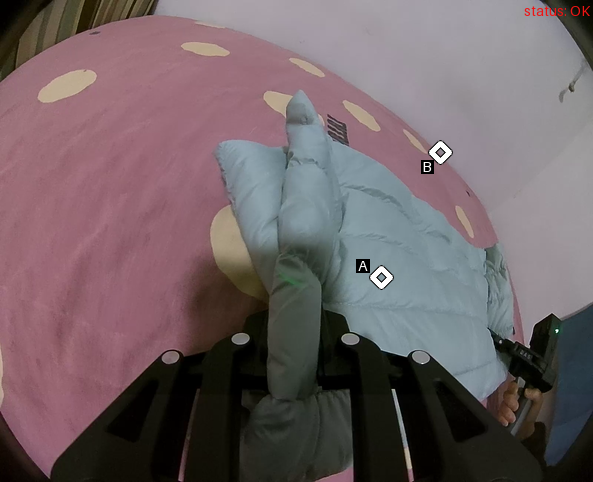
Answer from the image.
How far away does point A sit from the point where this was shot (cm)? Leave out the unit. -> 16.1
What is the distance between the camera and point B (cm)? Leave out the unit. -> 67.6
